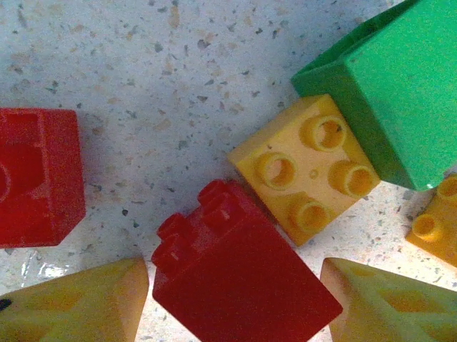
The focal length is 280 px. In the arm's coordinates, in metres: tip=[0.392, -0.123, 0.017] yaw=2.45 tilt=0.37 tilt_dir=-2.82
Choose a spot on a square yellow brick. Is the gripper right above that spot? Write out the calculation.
Square yellow brick: at (307, 167)
Spot straight below the gripper: (232, 272)
Error right in the picture ≈ 0.018 m
Error up in the picture ≈ 0.037 m
Picture right, in the arm's axes = (cos(yaw), sin(yaw)) = (cos(2.45), sin(2.45)) = (-0.770, 0.638)
Picture up, in the arm's axes = (-sin(yaw), cos(yaw)) = (-0.638, -0.770)
Move = error right * picture right + error up * picture up = 0.018 * (-0.770, 0.638) + 0.037 * (-0.638, -0.770) = (-0.037, -0.017) m
Goal = tip + move = (0.392, -0.123) + (-0.037, -0.017) = (0.355, -0.140) m
Distance to move = sqrt((-0.037)^2 + (-0.017)^2) = 0.041 m
Lined up (within 0.02 m)? 0.041 >= 0.02, so no
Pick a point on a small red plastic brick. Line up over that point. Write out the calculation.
Small red plastic brick: at (243, 267)
Spot straight below the gripper: (232, 272)
Error right in the picture ≈ -0.001 m
Error up in the picture ≈ 0.014 m
Picture right, in the arm's axes = (cos(yaw), sin(yaw)) = (cos(2.45), sin(2.45)) = (-0.770, 0.638)
Picture up, in the arm's axes = (-sin(yaw), cos(yaw)) = (-0.638, -0.770)
Move = error right * picture right + error up * picture up = -0.001 * (-0.770, 0.638) + 0.014 * (-0.638, -0.770) = (-0.008, -0.011) m
Goal = tip + move = (0.392, -0.123) + (-0.008, -0.011) = (0.384, -0.134) m
Distance to move = sqrt((-0.008)^2 + (-0.011)^2) = 0.014 m
Lined up already (within 0.02 m)? 0.014 < 0.02, so yes
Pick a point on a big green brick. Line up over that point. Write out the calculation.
Big green brick: at (389, 85)
Spot straight below the gripper: (232, 272)
Error right in the picture ≈ 0.031 m
Error up in the picture ≈ 0.057 m
Picture right, in the arm's axes = (cos(yaw), sin(yaw)) = (cos(2.45), sin(2.45)) = (-0.770, 0.638)
Picture up, in the arm's axes = (-sin(yaw), cos(yaw)) = (-0.638, -0.770)
Move = error right * picture right + error up * picture up = 0.031 * (-0.770, 0.638) + 0.057 * (-0.638, -0.770) = (-0.060, -0.024) m
Goal = tip + move = (0.392, -0.123) + (-0.060, -0.024) = (0.332, -0.147) m
Distance to move = sqrt((-0.060)^2 + (-0.024)^2) = 0.065 m
Lined up already (within 0.02 m)? 0.065 >= 0.02, so no
